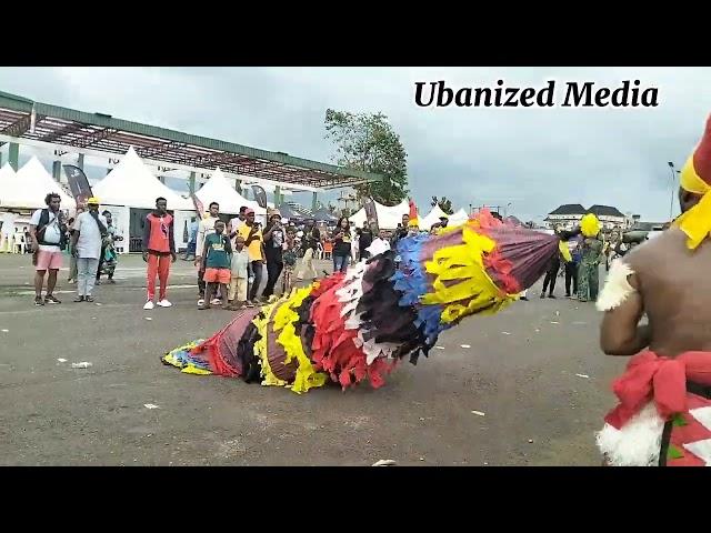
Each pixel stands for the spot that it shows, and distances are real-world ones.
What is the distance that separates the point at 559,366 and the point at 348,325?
8.85ft

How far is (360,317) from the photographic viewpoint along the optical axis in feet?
14.1

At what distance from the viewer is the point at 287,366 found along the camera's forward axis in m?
4.72

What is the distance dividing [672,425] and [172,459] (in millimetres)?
2468

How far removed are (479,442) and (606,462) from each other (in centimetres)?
175

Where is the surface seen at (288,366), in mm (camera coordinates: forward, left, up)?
(4719, 507, -758)

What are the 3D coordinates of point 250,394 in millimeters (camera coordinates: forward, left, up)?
(4605, 772, -944)

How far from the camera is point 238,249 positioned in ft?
31.2

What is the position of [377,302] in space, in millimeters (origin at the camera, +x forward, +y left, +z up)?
(4215, -146, -243)

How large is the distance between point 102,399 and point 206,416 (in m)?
0.87

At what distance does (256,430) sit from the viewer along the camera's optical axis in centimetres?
382

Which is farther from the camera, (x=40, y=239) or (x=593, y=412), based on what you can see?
(x=40, y=239)

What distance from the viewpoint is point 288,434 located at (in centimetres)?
376

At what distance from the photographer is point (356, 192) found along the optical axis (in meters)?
37.2

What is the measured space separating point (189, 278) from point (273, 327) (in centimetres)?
1020

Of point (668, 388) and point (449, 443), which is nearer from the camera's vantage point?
point (668, 388)

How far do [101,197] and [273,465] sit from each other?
1417 cm

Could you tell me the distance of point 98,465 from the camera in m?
3.20

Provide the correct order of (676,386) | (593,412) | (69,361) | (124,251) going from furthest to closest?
(124,251)
(69,361)
(593,412)
(676,386)

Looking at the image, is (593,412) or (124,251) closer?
(593,412)

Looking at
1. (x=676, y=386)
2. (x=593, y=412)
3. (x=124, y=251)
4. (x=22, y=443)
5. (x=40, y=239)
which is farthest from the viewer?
(x=124, y=251)

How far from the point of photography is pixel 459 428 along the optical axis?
3.98m

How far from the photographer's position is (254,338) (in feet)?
16.1
